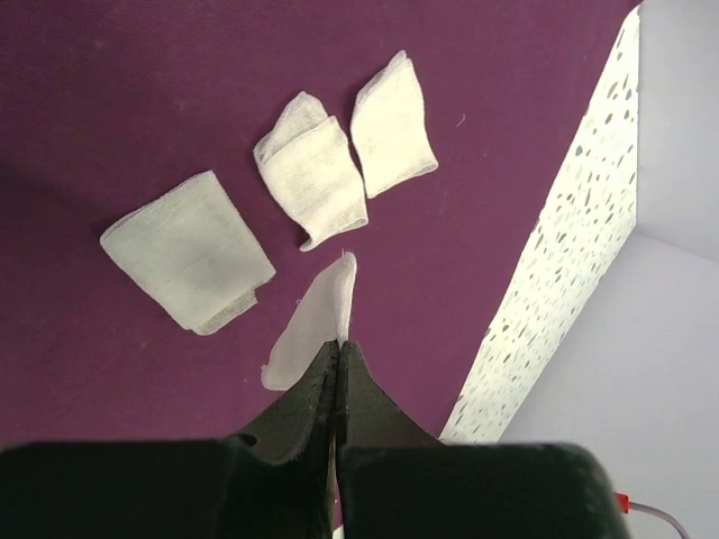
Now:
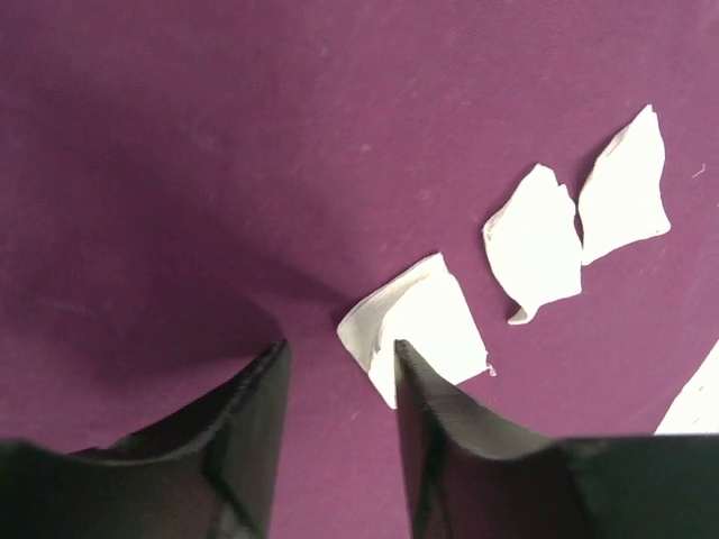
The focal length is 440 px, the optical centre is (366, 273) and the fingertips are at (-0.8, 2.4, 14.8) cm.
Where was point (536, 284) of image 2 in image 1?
[321, 212]
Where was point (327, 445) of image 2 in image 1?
[118, 377]
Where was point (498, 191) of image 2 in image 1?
[265, 114]
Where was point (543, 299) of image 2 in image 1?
[332, 228]
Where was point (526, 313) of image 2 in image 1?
[313, 239]
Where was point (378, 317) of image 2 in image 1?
[150, 234]
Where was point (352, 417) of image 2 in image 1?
[142, 346]
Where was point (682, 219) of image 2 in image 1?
[456, 165]
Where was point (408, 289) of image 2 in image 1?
[180, 207]
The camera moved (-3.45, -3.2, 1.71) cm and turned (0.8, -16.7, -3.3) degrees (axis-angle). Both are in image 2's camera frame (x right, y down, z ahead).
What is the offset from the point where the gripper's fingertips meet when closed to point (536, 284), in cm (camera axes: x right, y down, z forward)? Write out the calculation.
In image 1: (321, 212)
Lens distortion: small
Corrected for the turn = (321, 212) rotated by (-0.8, 16.7, 3.3) degrees = (454, 219)
Disparity in x = 454 − 536 = -82 px
Pixels from centre = 454 − 366 = 88 px
Depth = (focal length × move right − pixels from centre × move ahead) ÷ disparity = (440 × (-3.45) − 88 × 1.71) ÷ (-82) = (-1518 − 150.48) ÷ (-82) = -1668.48 ÷ (-82) = 20.3 cm
Right of the camera = (x − centre x) × depth ÷ focal length = (536 − 366) × 20.3 ÷ 440 = 7.8 cm
Down from the camera = (y − centre y) × depth ÷ focal length = (284 − 273) × 20.3 ÷ 440 = 0.5 cm
From the fingertips = (right, down, depth) − fingertips = (7.8, 0.5, 20.3) − (-0.8, 2.4, 14.8) = (8.6, -1.9, 5.5) cm
Would the fingertips close on that exact spot? no
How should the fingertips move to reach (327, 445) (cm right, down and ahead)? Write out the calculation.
In image 1: (118, 377)
Lens distortion: small
Corrected for the turn = (118, 377) rotated by (-0.8, 16.7, 3.3) degrees = (261, 362)
Disparity in y = 362 − 445 = -83 px
Pixels from centre = 362 − 273 = 89 px
Depth = (focal length × move down − pixels from centre × move ahead) ÷ disparity = (440 × (-3.2) − 89 × 1.71) ÷ (-83) = (-1408 − 152.19) ÷ (-83) = -1560.19 ÷ (-83) = 18.8 cm
Right of the camera = (x − centre x) × depth ÷ focal length = (327 − 366) × 18.8 ÷ 440 = -1.7 cm
Down from the camera = (y − centre y) × depth ÷ focal length = (445 − 273) × 18.8 ÷ 440 = 7.3 cm
From the fingertips = (right, down, depth) − fingertips = (-1.7, 7.3, 18.8) − (-0.8, 2.4, 14.8) = (-0.9, 4.9, 4.0) cm
Would the fingertips close on that exact spot? no
